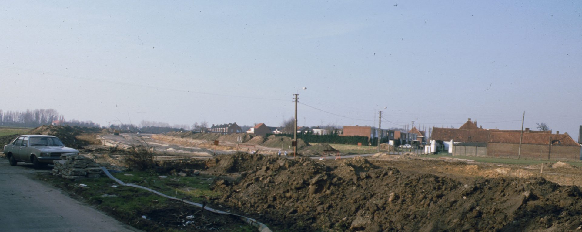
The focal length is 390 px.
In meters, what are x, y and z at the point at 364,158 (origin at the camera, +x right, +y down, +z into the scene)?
(2.88, 1.67, 15.34)

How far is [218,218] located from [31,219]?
399 centimetres

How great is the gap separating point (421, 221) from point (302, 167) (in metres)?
5.06

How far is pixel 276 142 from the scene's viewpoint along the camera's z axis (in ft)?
214

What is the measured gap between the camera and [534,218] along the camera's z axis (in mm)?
6902

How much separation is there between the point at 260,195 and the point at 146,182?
5.30 meters

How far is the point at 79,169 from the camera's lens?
559 inches

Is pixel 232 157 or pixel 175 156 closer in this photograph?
pixel 232 157

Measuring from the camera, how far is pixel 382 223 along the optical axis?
8.30 meters

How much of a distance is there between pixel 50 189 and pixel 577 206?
1387 cm

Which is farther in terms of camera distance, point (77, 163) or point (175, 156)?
point (175, 156)

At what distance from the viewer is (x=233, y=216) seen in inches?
376

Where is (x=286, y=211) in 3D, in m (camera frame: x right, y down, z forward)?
(-0.10, 2.41, 9.85)

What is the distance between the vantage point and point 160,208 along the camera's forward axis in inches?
395

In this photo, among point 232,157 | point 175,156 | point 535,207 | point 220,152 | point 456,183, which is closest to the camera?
point 535,207

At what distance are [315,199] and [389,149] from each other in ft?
177

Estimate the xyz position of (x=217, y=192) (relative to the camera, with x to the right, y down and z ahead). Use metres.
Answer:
(-2.43, 2.51, 12.83)

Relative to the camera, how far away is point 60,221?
8.44m

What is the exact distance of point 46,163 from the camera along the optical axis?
56.9ft

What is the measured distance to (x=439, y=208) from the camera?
820 centimetres

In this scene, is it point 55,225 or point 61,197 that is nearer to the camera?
point 55,225

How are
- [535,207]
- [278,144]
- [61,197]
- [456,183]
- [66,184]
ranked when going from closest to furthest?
[535,207] → [456,183] → [61,197] → [66,184] → [278,144]

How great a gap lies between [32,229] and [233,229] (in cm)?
392
